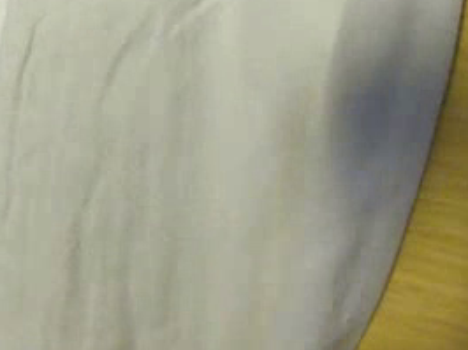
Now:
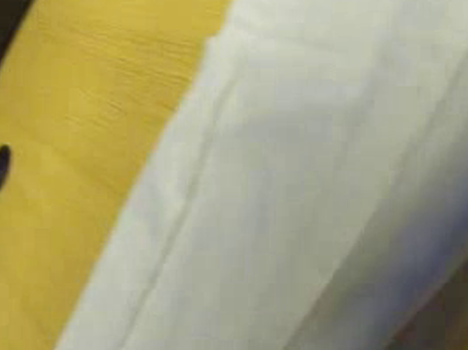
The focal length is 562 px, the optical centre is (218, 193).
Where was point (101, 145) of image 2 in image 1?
out of view
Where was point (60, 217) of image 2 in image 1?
out of view
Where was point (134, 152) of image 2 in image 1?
out of view
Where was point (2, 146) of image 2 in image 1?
out of view
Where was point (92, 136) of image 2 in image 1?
out of view
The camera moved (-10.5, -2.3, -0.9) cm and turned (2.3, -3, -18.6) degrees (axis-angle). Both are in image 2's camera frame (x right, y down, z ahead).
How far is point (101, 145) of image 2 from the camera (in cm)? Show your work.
Match in image 1: out of view, so can't triangulate
Estimated depth ≈ 41.1 cm
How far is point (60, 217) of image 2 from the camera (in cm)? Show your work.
Match in image 1: out of view, so can't triangulate
Estimated depth ≈ 42.1 cm
